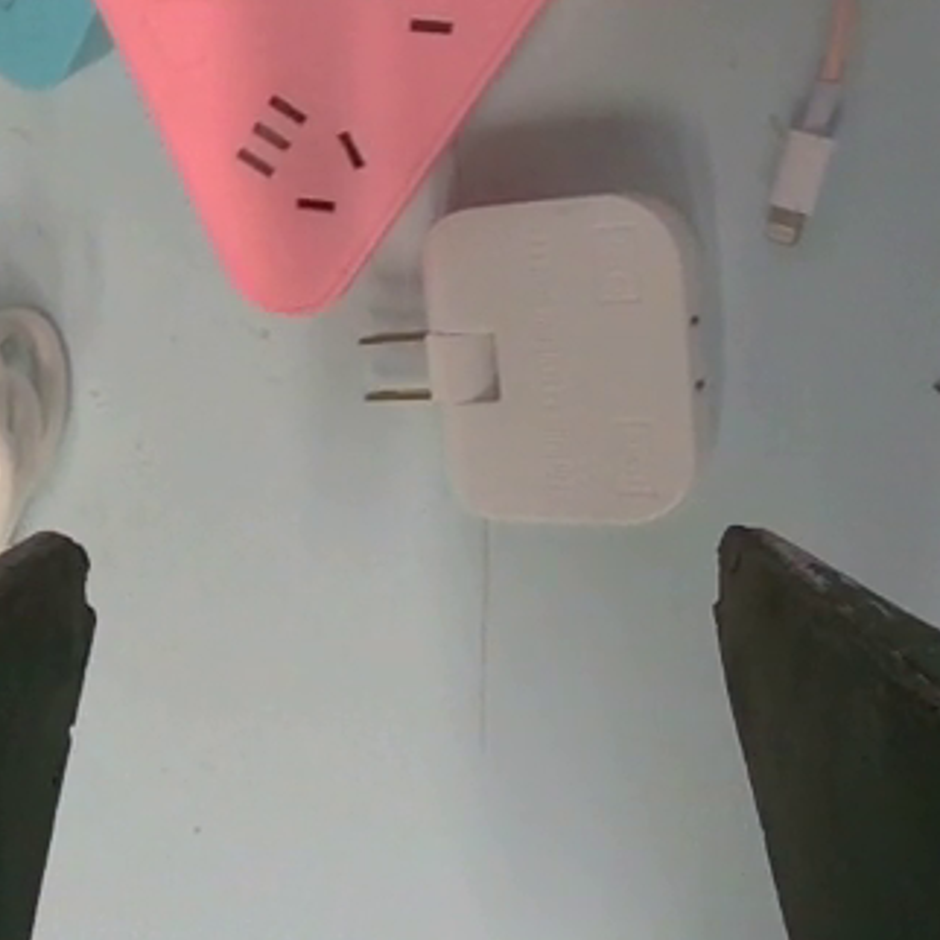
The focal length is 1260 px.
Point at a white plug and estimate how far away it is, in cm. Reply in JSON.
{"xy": [570, 389], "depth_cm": 24.8}
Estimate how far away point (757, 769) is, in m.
0.134
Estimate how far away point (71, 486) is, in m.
0.334
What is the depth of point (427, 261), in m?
0.257
